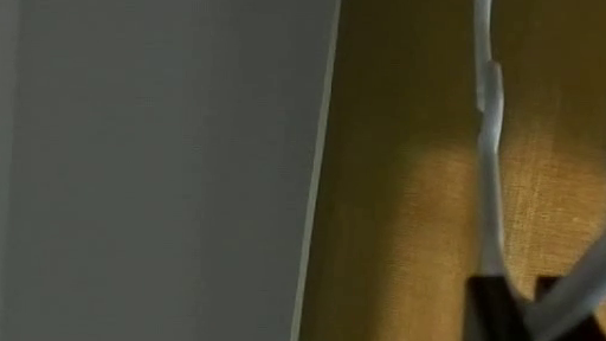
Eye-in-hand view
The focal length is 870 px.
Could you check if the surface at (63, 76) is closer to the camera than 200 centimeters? yep
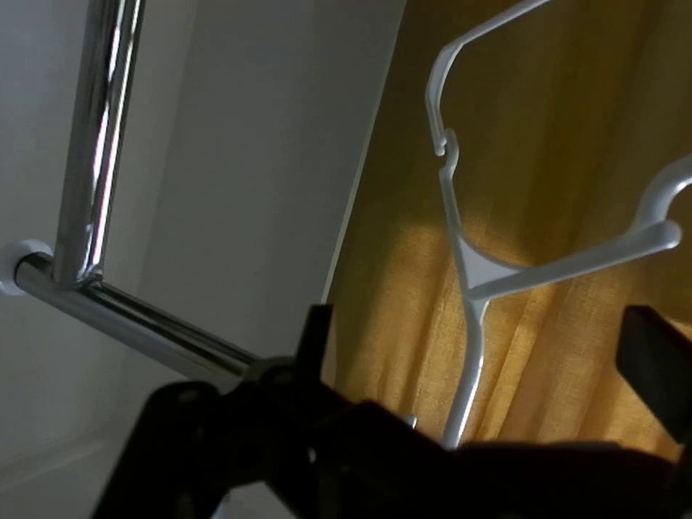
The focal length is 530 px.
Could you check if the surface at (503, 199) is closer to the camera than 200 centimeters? yep
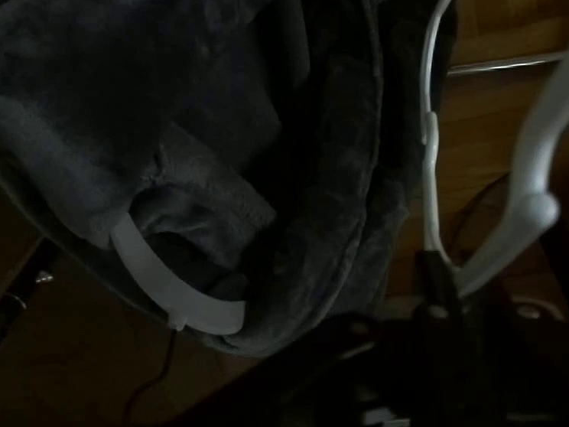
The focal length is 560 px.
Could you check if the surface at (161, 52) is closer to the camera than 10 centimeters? nope
